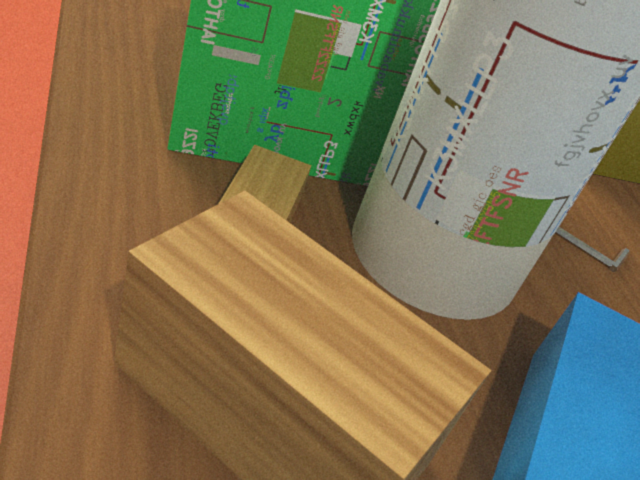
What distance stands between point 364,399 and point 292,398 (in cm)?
1.8

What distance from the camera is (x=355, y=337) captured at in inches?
7.69

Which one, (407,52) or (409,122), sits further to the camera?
(407,52)

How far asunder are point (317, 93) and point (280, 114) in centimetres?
1.9

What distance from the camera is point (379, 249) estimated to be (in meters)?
0.284

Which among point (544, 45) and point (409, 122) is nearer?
point (544, 45)

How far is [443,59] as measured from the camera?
23.8cm

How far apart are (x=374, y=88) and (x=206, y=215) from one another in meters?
0.119

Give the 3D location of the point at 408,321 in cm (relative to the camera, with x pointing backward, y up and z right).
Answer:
(-20.6, -2.3, 2.5)

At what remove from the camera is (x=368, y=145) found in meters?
0.323

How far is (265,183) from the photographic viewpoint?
0.289 metres

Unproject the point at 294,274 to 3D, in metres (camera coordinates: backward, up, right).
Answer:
(-0.207, -0.010, -0.007)

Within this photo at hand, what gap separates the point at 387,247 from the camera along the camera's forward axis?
0.280 m

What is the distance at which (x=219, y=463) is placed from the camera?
0.211 metres

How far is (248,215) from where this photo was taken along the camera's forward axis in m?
0.222

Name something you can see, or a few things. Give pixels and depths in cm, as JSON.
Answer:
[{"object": "block", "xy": [286, 352], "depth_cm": 18.5}]

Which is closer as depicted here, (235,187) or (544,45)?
(544,45)
